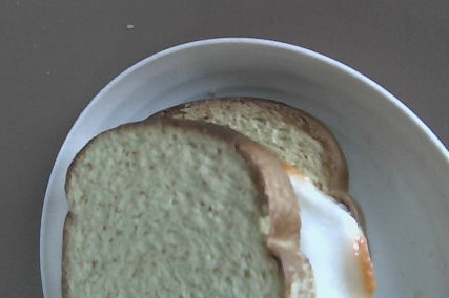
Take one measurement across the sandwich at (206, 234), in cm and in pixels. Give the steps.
Real span ≈ 11.4 cm
Endpoints: (63, 234), (363, 234)
Span in the image = 363 - 63 = 300 px
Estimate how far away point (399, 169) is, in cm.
18.2
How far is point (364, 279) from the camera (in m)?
0.167
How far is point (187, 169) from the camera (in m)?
0.159
